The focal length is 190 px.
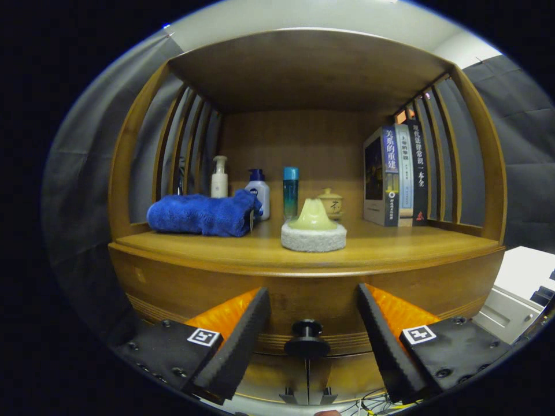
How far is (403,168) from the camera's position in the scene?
31.6cm

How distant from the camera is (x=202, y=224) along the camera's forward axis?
0.843 ft

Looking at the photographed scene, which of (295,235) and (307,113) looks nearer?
(295,235)

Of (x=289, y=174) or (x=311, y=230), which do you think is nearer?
(x=311, y=230)

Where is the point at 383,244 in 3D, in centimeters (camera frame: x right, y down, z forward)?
(12.8, 5.2, 20.1)

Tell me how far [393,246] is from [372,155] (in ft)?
1.02

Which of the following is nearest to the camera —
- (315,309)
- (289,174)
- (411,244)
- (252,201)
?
(315,309)

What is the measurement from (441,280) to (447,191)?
0.24 meters

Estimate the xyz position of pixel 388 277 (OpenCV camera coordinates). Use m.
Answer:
(0.093, 0.069, 0.131)

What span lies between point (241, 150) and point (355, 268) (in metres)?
0.51

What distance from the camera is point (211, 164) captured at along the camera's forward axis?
20.18 inches

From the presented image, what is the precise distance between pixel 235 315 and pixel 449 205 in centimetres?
39.1

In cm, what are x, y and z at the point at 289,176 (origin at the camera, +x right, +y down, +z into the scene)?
(2.8, -8.7, 45.1)

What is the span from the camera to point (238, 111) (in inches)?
20.71

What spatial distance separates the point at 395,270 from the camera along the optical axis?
0.13 metres

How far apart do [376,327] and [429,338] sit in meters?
0.04

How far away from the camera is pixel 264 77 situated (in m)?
0.34

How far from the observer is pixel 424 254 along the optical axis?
0.14 metres

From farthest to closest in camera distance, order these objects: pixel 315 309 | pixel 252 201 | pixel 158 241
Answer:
1. pixel 252 201
2. pixel 158 241
3. pixel 315 309

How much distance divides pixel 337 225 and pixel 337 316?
127mm

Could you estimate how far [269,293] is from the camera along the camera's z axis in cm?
14.6

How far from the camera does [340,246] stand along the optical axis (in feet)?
0.64

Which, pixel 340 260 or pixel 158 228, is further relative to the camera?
pixel 158 228
